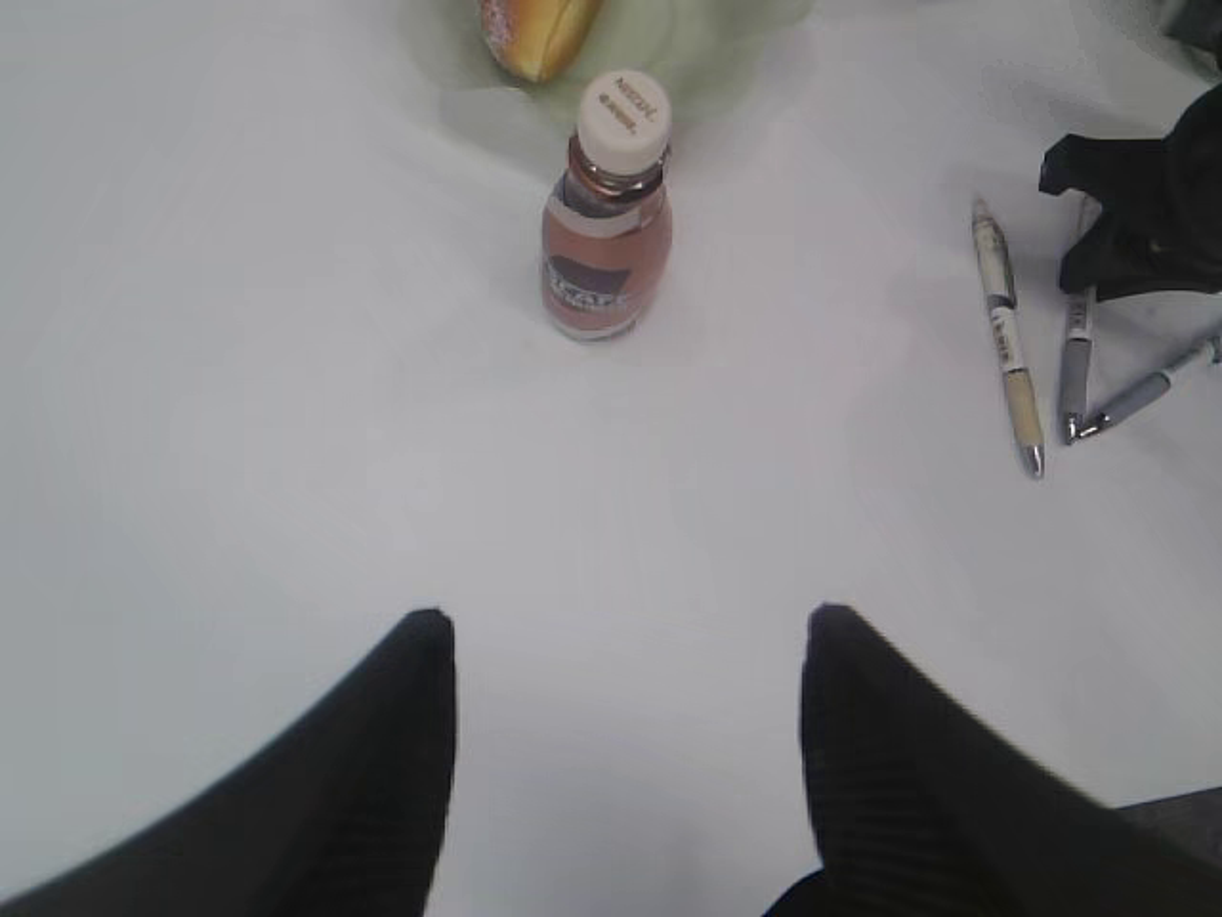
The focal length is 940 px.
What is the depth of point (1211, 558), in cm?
46.9
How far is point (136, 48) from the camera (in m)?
0.49
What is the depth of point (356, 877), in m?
0.08
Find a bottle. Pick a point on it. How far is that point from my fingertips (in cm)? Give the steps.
Where the fingertips would meet: at (629, 675), depth ≈ 12.0 cm
Bottle: at (608, 211), depth ≈ 35.4 cm
Ahead = object depth - fingertip depth = 35.4 - 12.0 = 23.4 cm
Right of the fingertips ≈ -0.4 cm
Down from the fingertips ≈ -11.4 cm
Distance = √(ahead² + right² + down²) = √(23.4² + (-0.4)² + (-11.4)²) = 26.0 cm
